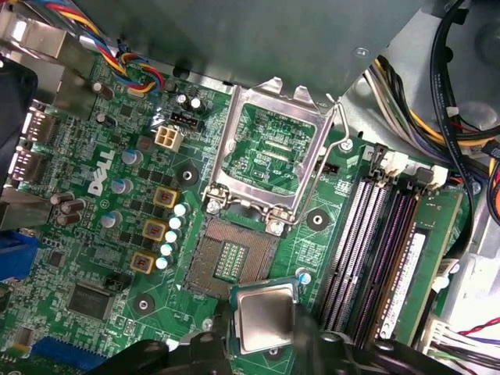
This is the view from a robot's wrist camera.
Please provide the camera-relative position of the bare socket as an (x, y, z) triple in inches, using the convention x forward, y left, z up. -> (6.7, 0.6, -1.5)
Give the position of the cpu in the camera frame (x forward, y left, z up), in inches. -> (6.2, -0.3, -2.5)
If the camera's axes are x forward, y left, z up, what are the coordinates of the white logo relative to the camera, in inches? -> (6.8, 3.3, 0.4)
